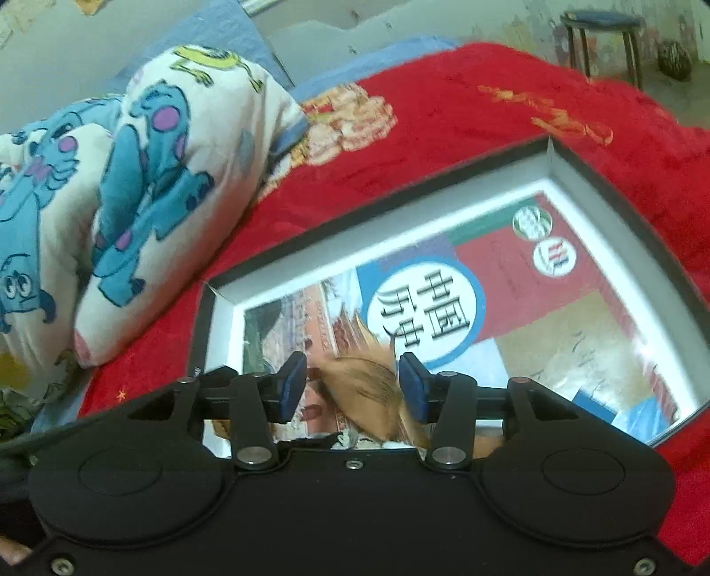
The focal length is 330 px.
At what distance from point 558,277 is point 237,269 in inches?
9.89

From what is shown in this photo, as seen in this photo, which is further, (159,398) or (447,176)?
(447,176)

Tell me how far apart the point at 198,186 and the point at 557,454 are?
370mm

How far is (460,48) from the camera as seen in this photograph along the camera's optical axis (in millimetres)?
505

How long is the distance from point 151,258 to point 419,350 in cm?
30.1

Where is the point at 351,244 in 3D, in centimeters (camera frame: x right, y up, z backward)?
(-0.2, 2.8, -26.2)

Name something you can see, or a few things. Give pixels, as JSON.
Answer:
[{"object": "small stool", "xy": [598, 22]}]

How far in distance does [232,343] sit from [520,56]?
614mm

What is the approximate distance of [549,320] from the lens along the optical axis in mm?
167

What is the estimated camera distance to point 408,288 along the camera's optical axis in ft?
0.740

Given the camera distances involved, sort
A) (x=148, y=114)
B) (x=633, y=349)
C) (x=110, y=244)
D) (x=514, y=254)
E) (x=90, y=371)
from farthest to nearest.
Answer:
1. (x=90, y=371)
2. (x=110, y=244)
3. (x=148, y=114)
4. (x=514, y=254)
5. (x=633, y=349)

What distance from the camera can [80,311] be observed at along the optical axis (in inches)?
13.04

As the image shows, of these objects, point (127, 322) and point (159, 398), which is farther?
point (127, 322)

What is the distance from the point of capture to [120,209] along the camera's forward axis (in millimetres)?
307

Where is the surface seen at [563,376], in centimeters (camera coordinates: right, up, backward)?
(11.2, -5.2, -14.5)

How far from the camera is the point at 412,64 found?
20.73 inches

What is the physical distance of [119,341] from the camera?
34.6 centimetres

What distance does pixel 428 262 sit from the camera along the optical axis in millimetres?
230
